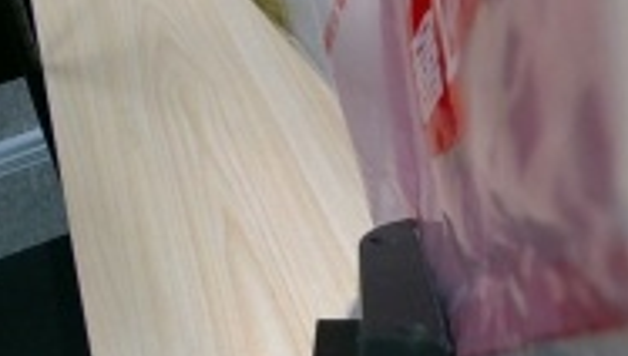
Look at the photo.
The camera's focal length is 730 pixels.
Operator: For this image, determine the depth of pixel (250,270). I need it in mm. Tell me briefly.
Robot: Along the camera's viewing axis, pixel (250,270) is 299 millimetres out.
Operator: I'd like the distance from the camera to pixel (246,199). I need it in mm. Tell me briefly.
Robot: The camera sees pixel (246,199) at a depth of 329 millimetres.
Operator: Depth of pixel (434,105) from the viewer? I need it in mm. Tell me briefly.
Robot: Measured from the camera, pixel (434,105) is 93 millimetres away.
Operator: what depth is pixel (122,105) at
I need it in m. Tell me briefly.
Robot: The estimated depth of pixel (122,105) from the camera is 0.398 metres.
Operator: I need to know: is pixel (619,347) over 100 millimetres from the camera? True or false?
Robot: false
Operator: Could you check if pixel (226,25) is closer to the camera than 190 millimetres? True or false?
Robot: false
